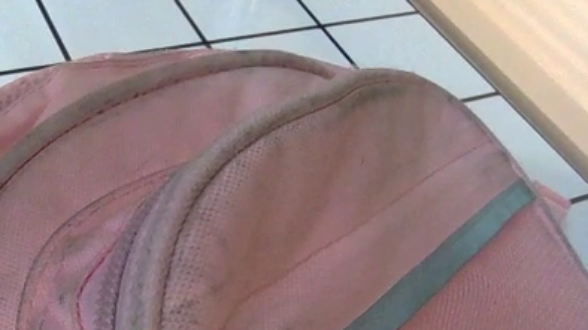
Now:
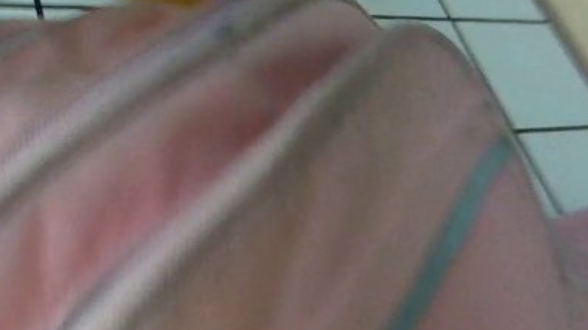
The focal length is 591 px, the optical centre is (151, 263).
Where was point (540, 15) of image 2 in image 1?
[411, 9]
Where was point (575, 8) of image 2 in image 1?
out of view
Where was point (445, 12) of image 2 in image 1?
[316, 22]
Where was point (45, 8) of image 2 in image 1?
out of view
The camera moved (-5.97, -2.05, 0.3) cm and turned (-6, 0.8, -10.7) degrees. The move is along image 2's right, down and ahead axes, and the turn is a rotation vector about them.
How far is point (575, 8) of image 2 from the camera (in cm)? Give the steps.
In image 1: out of view, so can't triangulate
Depth by eye ~ 46.6 cm
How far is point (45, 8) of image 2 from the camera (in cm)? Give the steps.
In image 1: out of view, so can't triangulate
Depth by eye ~ 32.8 cm
